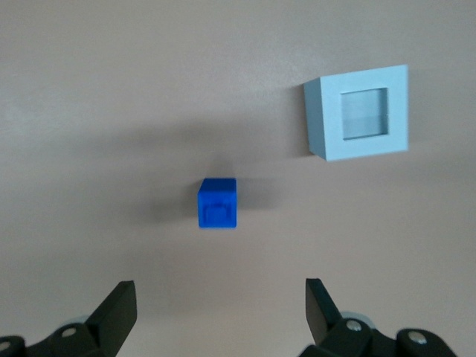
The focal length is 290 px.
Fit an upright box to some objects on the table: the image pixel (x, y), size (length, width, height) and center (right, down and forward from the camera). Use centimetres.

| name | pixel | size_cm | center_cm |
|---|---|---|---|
| light blue square block | [360, 114] | [9.2, 8.7, 7.9] | [12.9, -7.4, 33.2] |
| blue cube | [217, 197] | [4.5, 4.3, 7.6] | [-2.3, 2.6, 35.4] |

